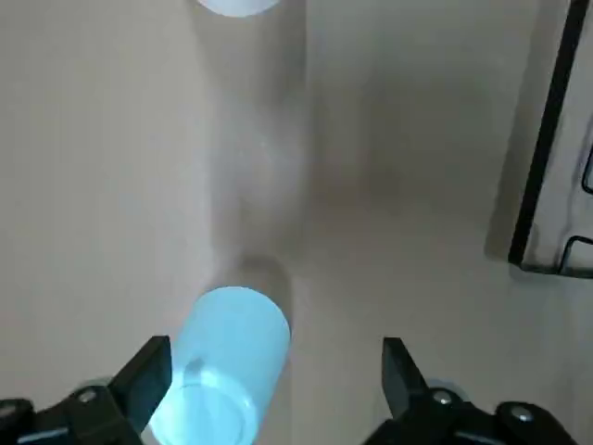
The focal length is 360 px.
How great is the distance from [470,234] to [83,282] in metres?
0.263

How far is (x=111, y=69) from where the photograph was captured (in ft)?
0.713

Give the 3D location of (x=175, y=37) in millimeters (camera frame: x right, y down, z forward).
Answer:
(-73, -113, 212)

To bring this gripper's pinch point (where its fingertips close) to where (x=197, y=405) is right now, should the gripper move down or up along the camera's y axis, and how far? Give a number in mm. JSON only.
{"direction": "down", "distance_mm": 33}

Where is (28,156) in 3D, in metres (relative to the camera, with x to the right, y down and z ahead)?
(-0.175, -0.046, 0.231)

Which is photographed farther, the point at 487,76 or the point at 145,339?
the point at 145,339

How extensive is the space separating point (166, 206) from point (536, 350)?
269 mm

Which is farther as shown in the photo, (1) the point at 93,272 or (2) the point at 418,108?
(1) the point at 93,272

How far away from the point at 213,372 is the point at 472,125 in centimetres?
20.0

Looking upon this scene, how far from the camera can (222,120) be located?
221 millimetres

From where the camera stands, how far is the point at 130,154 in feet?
0.749

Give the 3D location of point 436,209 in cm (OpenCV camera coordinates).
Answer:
(8.8, -1.2, 22.7)

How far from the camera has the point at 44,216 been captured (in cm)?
24.0

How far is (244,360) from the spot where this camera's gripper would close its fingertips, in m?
0.040

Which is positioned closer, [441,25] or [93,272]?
[441,25]

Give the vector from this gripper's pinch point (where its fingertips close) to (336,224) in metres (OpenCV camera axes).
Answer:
(0.033, -0.052, 0.076)

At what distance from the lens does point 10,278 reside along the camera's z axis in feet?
0.824

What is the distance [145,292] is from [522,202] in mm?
255

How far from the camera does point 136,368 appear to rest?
114 mm

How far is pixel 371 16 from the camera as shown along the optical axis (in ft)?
0.670

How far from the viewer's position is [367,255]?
0.235 metres

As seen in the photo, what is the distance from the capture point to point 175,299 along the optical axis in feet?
0.817

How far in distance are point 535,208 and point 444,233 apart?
57 mm

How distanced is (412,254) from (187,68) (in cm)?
18.2

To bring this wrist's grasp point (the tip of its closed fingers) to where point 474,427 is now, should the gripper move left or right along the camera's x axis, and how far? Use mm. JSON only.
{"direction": "right", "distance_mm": 54}
